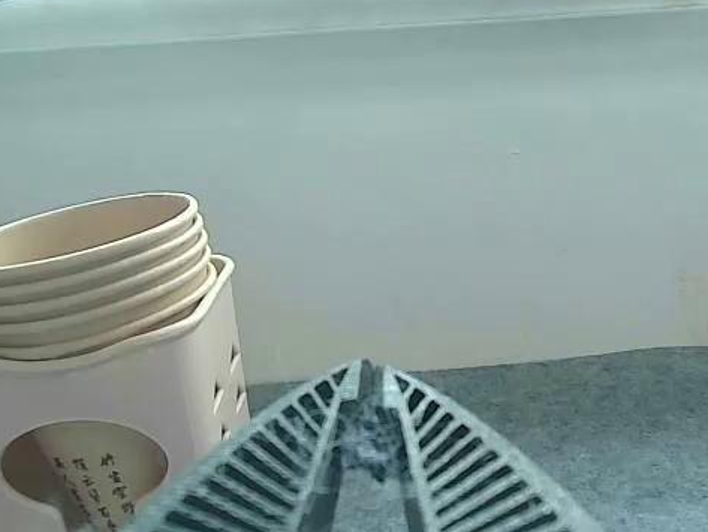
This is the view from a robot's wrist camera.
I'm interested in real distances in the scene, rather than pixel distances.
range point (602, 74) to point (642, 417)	21.9 cm.
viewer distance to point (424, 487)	9.6 cm.
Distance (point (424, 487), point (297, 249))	38.3 cm.
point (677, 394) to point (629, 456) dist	8.1 cm.
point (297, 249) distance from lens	47.4 cm.
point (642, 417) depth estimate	40.6 cm.
